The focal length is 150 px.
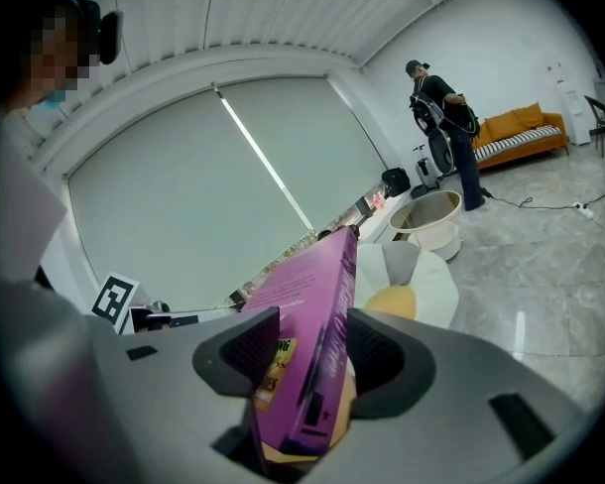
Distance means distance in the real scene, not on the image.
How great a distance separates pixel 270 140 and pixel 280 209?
675 mm

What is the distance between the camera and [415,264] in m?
0.783

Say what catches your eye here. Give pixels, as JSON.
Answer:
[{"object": "orange couch", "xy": [522, 125]}]

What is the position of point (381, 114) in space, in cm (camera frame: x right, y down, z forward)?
(119.6, -197.7, 169.7)

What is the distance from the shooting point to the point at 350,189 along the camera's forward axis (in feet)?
5.100

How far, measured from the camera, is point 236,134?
108.4 centimetres

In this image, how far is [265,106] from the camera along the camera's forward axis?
3.911 feet

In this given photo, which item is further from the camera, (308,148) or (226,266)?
(308,148)

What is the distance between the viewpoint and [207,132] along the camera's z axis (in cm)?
98.2

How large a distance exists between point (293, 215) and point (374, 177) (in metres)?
1.328

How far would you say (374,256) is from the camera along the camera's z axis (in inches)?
38.44

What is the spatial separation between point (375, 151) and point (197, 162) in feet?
7.286

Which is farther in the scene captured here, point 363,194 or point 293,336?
point 363,194

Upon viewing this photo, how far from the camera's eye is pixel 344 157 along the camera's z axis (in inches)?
61.51

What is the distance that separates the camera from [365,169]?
1.709 meters

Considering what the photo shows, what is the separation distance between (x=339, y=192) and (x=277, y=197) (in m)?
0.672

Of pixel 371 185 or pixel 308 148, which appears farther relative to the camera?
pixel 371 185

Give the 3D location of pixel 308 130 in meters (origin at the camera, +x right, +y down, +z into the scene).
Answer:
(0.055, -1.203, 1.385)
